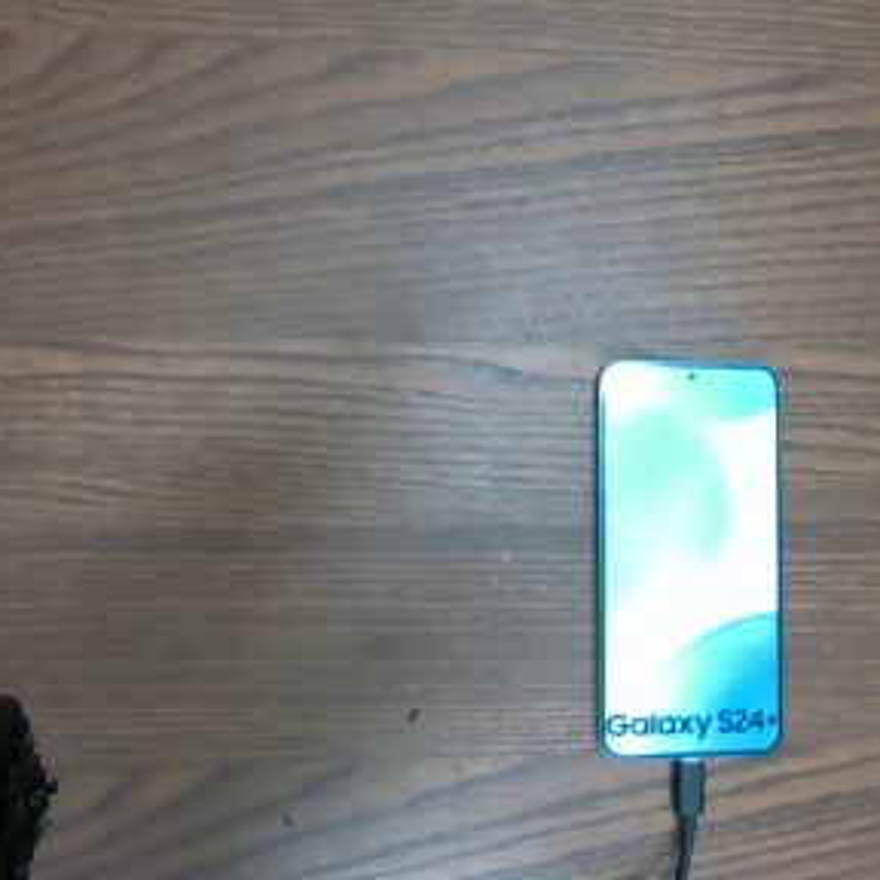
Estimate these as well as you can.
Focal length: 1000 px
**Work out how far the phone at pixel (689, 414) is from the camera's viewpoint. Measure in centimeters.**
approximately 40.1 centimeters

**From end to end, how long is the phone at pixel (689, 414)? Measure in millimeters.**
approximately 157 millimeters

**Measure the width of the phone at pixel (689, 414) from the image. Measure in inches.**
approximately 2.9 inches

